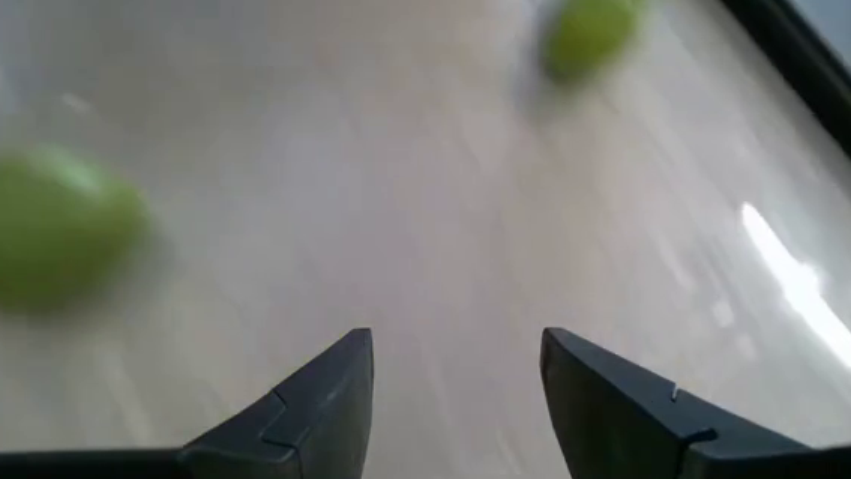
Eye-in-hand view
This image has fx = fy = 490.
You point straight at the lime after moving 12 cm left and 2 cm up.
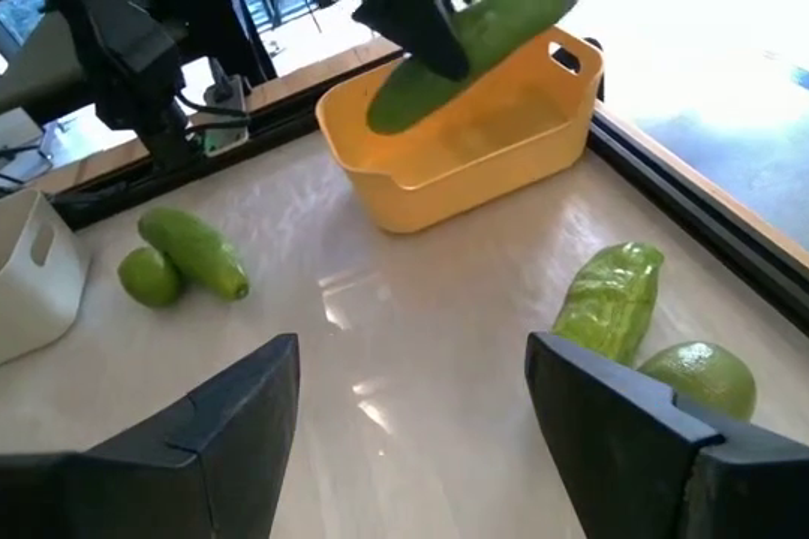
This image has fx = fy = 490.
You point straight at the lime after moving 14 cm right and 7 cm down.
